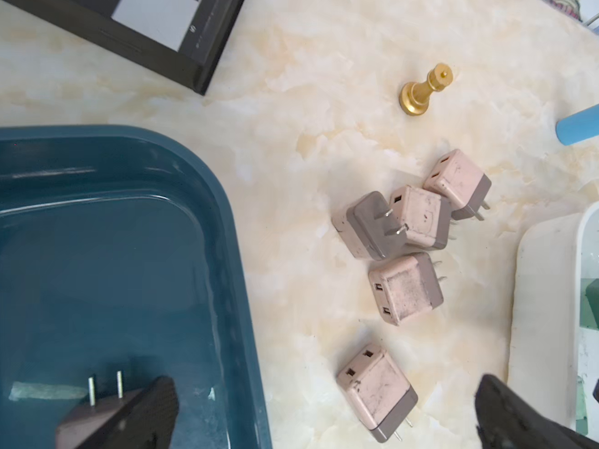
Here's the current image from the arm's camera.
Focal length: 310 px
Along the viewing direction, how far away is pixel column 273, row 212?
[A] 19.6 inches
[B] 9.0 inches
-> B
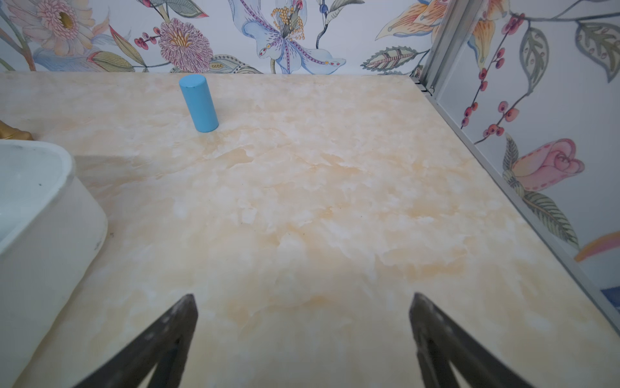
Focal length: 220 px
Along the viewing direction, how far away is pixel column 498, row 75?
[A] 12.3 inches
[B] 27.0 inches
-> A
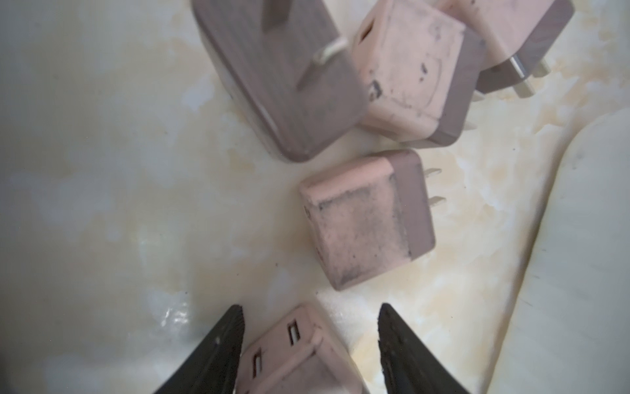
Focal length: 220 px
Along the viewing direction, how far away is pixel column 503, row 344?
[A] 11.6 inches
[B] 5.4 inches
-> B
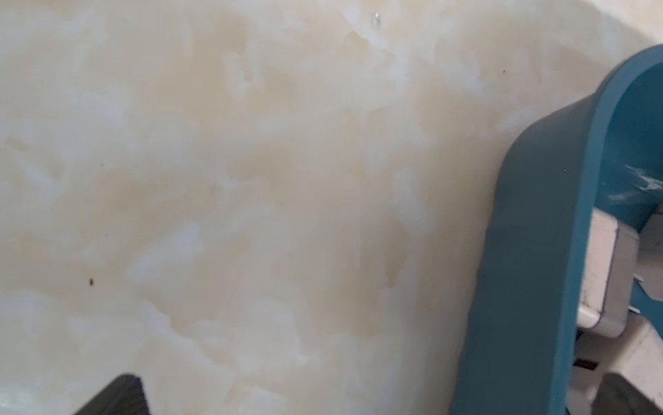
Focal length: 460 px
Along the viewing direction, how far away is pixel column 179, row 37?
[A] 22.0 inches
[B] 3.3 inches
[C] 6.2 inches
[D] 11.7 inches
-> C
